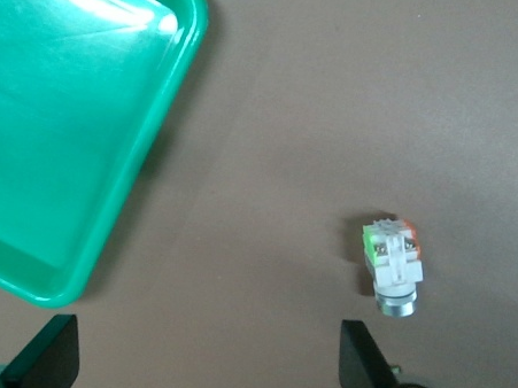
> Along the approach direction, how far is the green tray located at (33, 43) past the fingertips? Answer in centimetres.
15.5cm
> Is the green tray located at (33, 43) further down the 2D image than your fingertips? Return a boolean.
False
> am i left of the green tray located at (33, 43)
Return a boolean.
False
